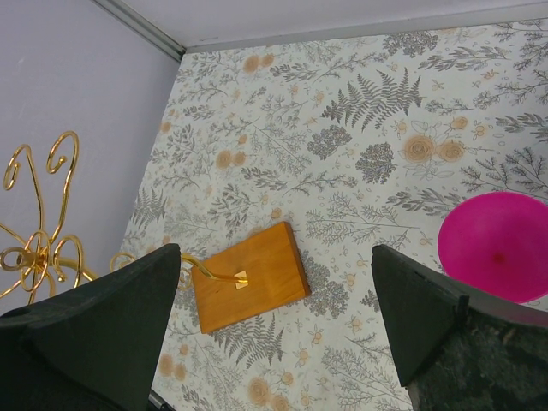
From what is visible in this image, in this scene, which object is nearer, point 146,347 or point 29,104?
point 146,347

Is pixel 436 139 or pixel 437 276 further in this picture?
pixel 436 139

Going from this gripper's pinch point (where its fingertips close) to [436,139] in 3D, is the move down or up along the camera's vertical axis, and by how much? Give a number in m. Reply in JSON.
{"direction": "up", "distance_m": 0.112}

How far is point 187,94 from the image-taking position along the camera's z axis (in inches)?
30.33

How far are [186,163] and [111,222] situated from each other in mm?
263

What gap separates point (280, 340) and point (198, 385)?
0.622 feet

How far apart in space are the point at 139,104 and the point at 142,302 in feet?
2.661

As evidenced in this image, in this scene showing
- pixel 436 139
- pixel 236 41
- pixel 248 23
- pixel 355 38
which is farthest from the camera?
pixel 236 41

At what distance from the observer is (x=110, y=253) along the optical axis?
82.8 centimetres

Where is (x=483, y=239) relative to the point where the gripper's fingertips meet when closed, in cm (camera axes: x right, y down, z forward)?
(17.1, 0.6, 12.5)

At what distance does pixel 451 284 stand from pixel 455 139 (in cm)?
40.0

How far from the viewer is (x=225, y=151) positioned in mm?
663

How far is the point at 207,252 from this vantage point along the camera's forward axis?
631mm

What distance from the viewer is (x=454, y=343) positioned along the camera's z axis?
0.080 meters

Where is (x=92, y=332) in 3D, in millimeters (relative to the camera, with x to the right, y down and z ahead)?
(-44, 29, 79)

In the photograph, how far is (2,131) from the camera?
2.014 feet

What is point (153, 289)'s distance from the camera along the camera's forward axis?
0.385ft

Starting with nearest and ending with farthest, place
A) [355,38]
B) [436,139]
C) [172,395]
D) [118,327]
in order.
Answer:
1. [118,327]
2. [436,139]
3. [355,38]
4. [172,395]

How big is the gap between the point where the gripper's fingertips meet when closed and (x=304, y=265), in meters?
0.374

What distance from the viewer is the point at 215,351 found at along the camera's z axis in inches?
22.52

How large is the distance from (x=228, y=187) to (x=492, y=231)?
0.456m

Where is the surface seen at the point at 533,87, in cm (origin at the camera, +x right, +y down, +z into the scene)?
(30.9, -14.7, 39.9)

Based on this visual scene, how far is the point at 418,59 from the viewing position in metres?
0.486

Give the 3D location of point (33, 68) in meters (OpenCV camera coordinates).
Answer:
(-0.463, -0.269, 0.630)

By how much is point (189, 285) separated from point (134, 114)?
17.85 inches

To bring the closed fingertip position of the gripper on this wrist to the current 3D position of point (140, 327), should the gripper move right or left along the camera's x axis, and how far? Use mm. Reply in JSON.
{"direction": "left", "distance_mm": 43}
